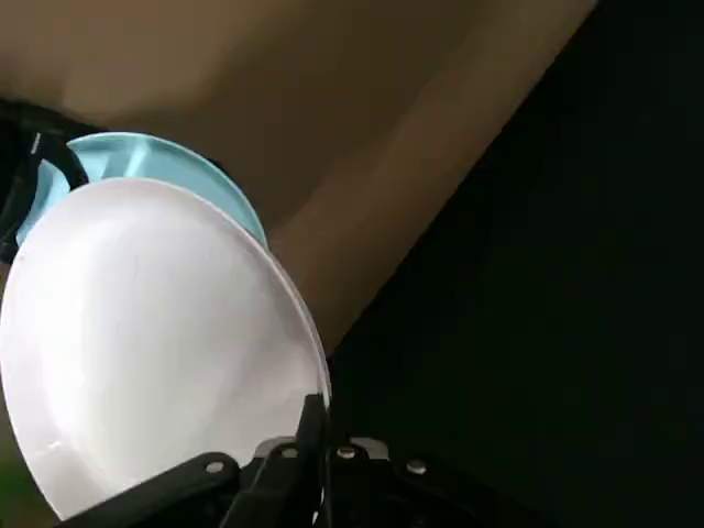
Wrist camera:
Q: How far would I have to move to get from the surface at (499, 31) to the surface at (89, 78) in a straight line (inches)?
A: It comes to 16.6 inches.
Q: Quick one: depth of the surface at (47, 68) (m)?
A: I'd say 0.270 metres.
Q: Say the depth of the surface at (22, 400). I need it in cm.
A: It's about 19.3 centimetres away.
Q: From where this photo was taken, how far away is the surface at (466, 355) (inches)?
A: Close to 25.0 inches.
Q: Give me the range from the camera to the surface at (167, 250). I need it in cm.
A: Close to 17.2 centimetres.
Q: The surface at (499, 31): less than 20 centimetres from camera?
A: Nope.
